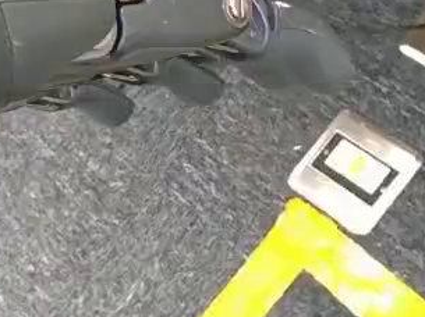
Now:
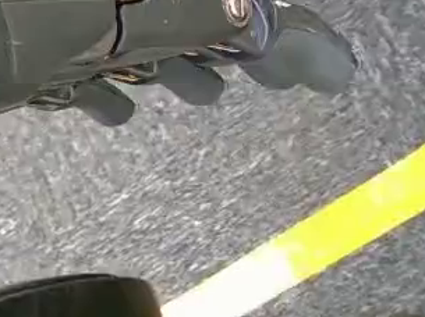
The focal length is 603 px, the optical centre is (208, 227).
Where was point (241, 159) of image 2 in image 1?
[118, 294]
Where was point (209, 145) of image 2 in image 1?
[85, 291]
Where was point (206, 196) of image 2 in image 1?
out of view
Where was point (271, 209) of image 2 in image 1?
out of view
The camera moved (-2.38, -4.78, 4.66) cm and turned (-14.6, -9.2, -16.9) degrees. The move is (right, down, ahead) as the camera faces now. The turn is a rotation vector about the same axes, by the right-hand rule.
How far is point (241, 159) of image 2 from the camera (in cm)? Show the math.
Same point in image 1: (118, 294)
Lens distortion: small
Corrected for the turn = (118, 294) rotated by (14.6, 9.2, 16.9) degrees = (221, 127)
Shift in y = 127 - 159 = -32 px
Pixels from centre = 127 - 227 = -100 px
Depth = (focal length · move down - pixels from centre · move ahead) / shift = (603 · (-4.78) - (-100) · 4.66) / (-32) = (-2882.34 - (-466)) / (-32) = -2416.34 / (-32) = 75.5 cm
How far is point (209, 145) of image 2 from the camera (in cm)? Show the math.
Same point in image 1: (85, 291)
Lens distortion: small
Corrected for the turn = (85, 291) rotated by (14.6, 9.2, 16.9) degrees = (191, 114)
Shift in y = 114 - 145 = -31 px
Pixels from centre = 114 - 227 = -113 px
Depth = (focal length · move down - pixels from centre · move ahead) / shift = (603 · (-4.78) - (-113) · 4.66) / (-31) = (-2882.34 - (-526.58)) / (-31) = -2355.76 / (-31) = 76.0 cm
